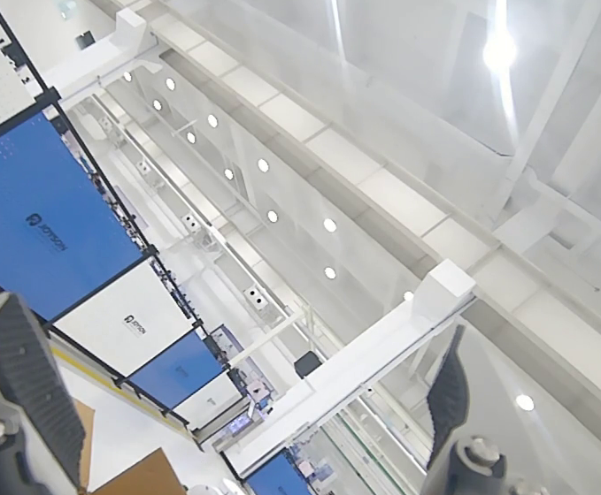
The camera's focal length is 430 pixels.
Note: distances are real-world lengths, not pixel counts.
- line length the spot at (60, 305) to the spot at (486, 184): 486.2 cm.
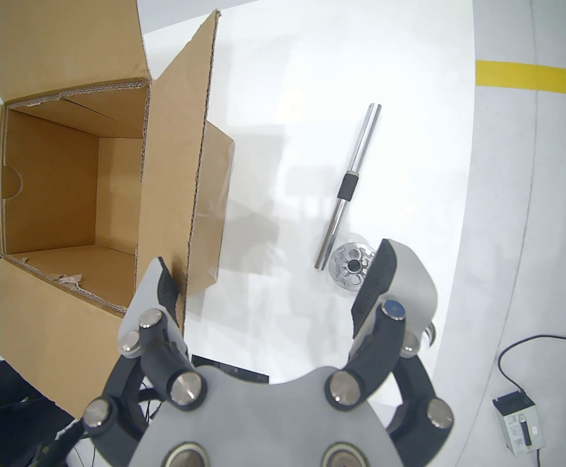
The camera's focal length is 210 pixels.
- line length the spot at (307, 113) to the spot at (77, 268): 40.6 cm.
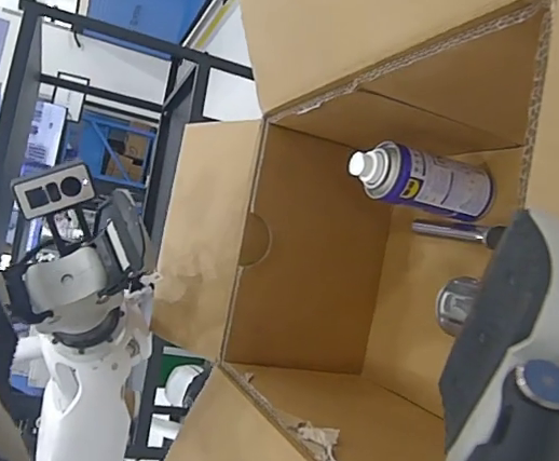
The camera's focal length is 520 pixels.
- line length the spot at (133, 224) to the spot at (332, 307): 22.8 cm.
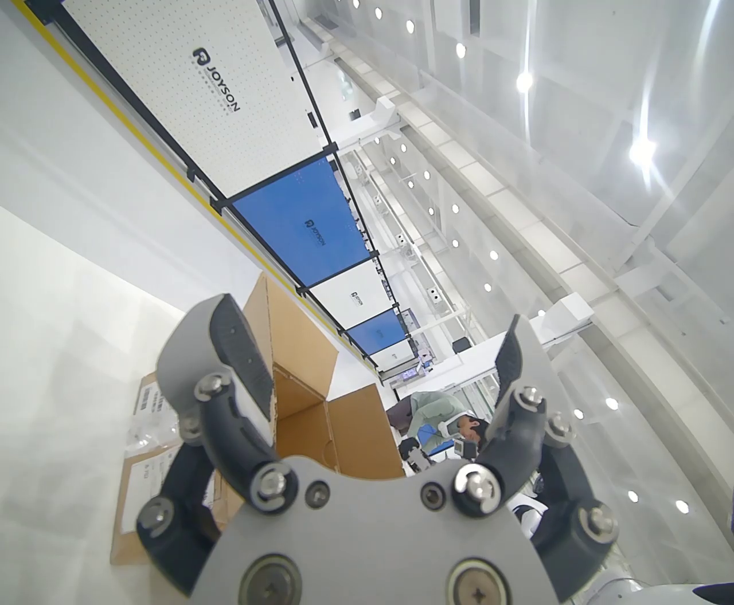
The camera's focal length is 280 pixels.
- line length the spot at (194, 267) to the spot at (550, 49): 565.8 cm.
